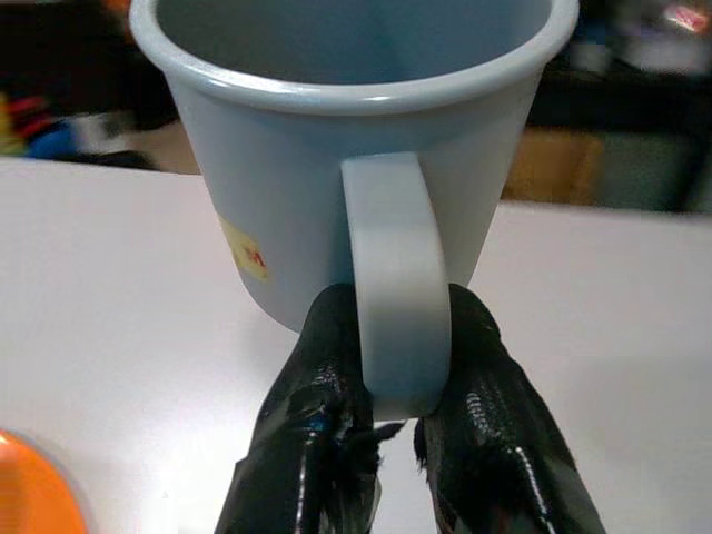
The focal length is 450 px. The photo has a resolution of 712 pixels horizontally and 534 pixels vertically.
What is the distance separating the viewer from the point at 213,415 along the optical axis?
28.9 cm

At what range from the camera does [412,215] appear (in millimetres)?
66

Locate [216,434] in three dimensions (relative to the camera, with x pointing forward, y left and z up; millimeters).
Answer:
(277, 87, -107)

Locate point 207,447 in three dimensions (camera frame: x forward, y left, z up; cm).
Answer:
(27.0, 9.0, -11.2)

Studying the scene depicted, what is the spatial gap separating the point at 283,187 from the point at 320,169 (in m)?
0.010

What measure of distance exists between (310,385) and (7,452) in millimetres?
301

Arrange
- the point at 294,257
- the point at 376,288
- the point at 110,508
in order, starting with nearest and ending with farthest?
the point at 376,288 → the point at 294,257 → the point at 110,508

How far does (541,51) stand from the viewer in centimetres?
7.5

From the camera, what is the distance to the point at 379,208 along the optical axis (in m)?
0.067

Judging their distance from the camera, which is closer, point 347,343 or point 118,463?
point 347,343

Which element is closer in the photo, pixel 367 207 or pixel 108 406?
pixel 367 207

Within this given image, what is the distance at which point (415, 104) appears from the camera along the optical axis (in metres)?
0.067

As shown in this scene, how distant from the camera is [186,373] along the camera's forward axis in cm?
31.7

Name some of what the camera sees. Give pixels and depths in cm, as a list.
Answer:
- light blue mug [335, 134]: 7.1 cm

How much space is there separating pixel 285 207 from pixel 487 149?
0.133 ft

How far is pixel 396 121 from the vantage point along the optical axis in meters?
0.071

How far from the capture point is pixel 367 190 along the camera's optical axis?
70 millimetres

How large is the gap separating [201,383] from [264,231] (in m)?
0.245
